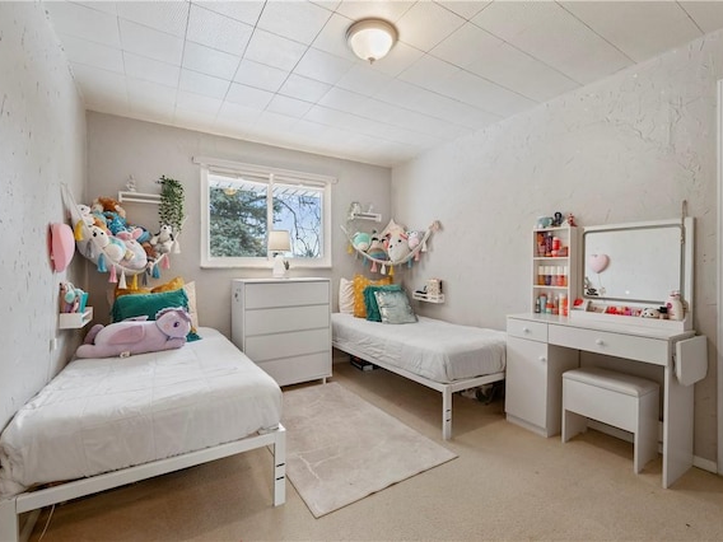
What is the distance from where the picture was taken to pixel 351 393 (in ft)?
10.4

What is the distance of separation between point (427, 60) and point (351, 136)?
1.41 metres

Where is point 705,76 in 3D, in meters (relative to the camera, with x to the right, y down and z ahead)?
(1.98, -1.11, 2.05)

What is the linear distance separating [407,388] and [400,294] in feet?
3.17

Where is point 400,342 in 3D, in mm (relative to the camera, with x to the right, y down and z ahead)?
(307, 569, 2818)

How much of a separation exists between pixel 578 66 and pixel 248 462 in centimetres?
323

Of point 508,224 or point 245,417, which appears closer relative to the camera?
point 245,417

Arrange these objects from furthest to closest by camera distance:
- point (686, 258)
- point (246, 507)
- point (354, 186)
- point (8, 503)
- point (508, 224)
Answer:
point (354, 186) → point (508, 224) → point (686, 258) → point (246, 507) → point (8, 503)

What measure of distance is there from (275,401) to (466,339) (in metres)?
1.56

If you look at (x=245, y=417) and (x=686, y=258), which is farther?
(x=686, y=258)

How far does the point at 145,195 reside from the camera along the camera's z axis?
3110mm

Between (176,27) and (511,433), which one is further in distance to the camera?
(511,433)

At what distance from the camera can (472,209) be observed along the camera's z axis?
3.50m

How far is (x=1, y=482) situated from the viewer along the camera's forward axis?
4.15ft

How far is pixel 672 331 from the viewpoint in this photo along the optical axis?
6.71 ft

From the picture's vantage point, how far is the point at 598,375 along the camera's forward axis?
228 cm

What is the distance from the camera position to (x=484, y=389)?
3.07m

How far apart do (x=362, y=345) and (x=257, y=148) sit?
7.55 feet

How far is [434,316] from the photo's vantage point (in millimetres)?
3968

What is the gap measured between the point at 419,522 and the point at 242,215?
3126 millimetres

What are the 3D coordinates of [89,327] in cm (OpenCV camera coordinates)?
(-220, 46, 287)

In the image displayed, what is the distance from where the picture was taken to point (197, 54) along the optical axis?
2.18 m

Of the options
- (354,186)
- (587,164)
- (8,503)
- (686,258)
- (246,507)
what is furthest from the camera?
(354,186)
